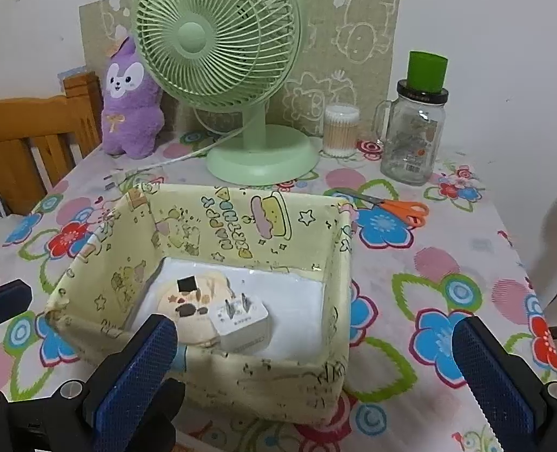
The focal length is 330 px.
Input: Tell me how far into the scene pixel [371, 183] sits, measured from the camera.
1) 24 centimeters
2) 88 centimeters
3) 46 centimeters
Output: 3
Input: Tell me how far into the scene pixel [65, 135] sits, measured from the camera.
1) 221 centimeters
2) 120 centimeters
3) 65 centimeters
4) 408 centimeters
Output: 3
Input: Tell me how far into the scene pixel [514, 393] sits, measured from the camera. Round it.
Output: 6 centimeters
